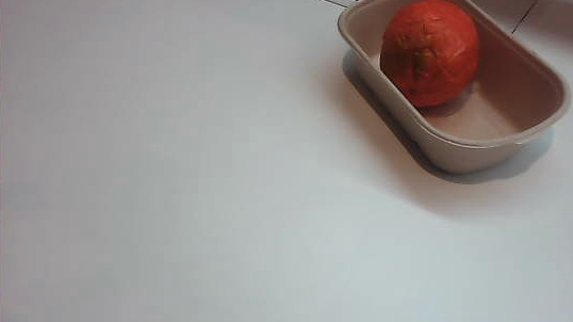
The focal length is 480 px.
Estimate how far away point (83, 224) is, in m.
0.329
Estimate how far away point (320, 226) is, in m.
0.326
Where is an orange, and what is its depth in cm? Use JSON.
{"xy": [429, 50], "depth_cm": 33.9}
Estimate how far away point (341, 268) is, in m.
0.306
